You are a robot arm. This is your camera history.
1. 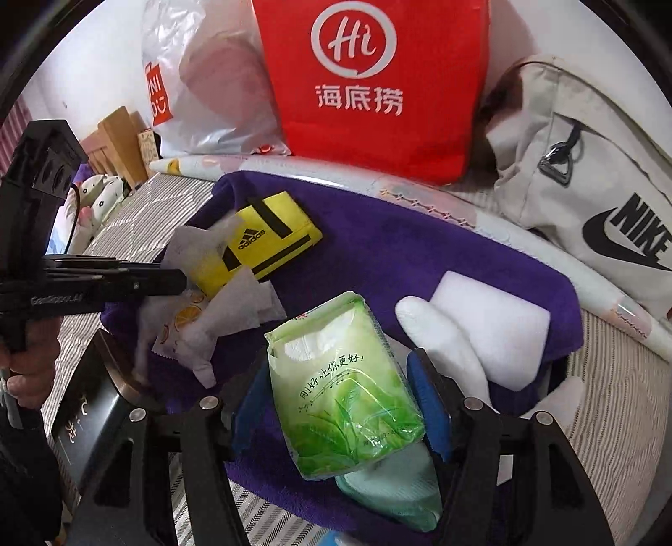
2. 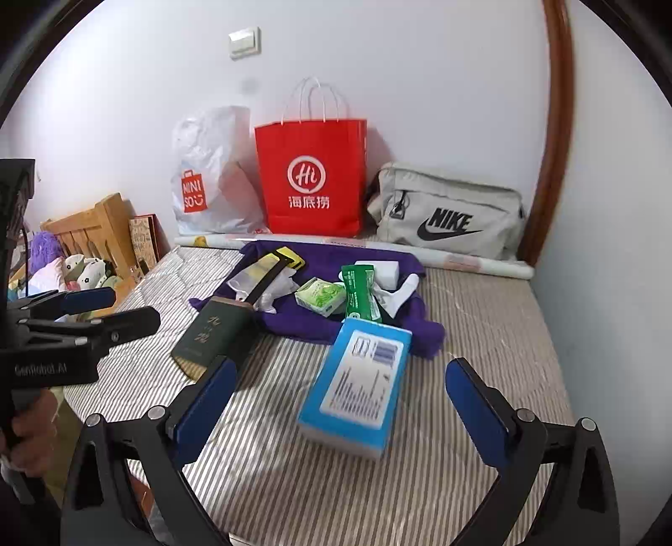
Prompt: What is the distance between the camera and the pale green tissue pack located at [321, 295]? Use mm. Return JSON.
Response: {"estimate_mm": 398}

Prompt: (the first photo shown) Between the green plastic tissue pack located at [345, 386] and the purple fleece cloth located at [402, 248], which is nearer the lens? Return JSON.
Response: {"estimate": "green plastic tissue pack"}

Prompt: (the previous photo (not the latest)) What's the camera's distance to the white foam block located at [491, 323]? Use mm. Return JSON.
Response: {"estimate_mm": 129}

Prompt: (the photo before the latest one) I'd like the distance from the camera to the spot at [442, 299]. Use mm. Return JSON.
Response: {"estimate_mm": 148}

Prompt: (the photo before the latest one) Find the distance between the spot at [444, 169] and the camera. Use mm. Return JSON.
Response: {"estimate_mm": 231}

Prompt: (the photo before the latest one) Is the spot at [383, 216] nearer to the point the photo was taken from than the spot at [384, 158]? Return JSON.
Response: {"estimate": true}

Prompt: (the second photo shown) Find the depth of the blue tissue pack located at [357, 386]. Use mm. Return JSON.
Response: {"estimate_mm": 256}

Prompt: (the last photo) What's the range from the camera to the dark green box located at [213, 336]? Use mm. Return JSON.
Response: {"estimate_mm": 301}

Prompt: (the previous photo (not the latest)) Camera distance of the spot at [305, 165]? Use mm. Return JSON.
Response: {"estimate_mm": 234}

